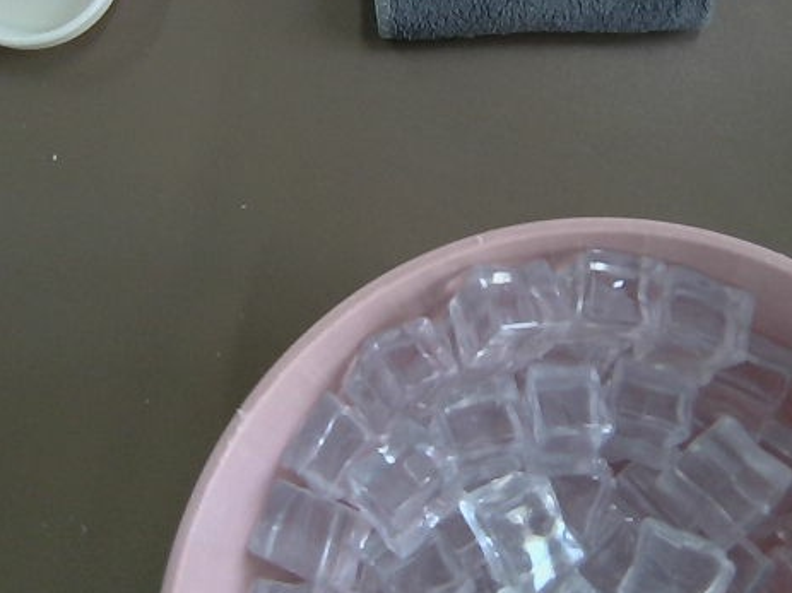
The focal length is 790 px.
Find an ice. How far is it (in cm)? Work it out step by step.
Location: (308, 534)
Edges: (262, 517), (360, 557)
Apparent size = √((360 − 262)² + (557 − 517)²) = 106 px
Actual size ≈ 2.9 cm
Distance from the camera = focal length × actual size / apparent size = 790 × 2.9 / 106 = 21.6 cm
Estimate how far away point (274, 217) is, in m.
0.29
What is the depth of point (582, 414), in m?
0.21
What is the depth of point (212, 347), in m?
0.28
